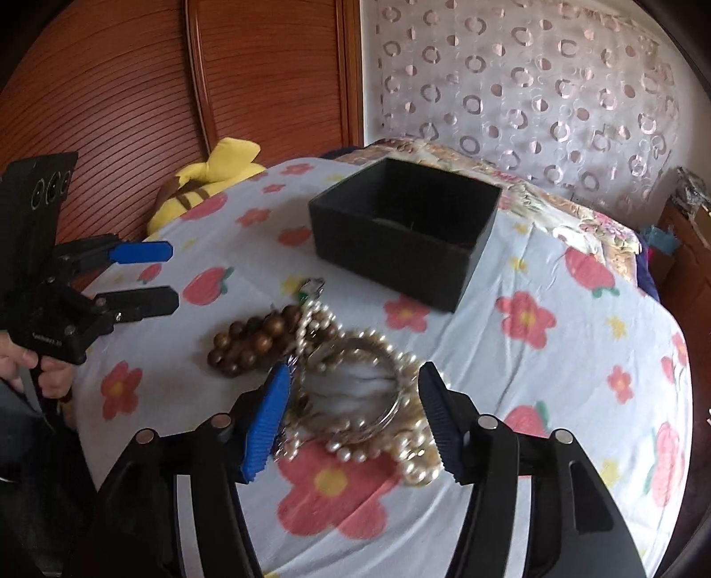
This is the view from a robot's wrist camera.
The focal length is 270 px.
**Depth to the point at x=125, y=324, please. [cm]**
It's roughly 19.7cm from the lens.

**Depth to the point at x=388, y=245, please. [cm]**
It's roughly 18.2cm from the lens.

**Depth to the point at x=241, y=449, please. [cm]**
It's roughly 6.7cm from the lens.

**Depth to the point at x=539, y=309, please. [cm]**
It's roughly 19.0cm from the lens.

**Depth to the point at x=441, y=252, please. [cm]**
It's roughly 16.0cm from the lens.

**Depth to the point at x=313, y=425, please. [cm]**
It's roughly 13.6cm from the lens.

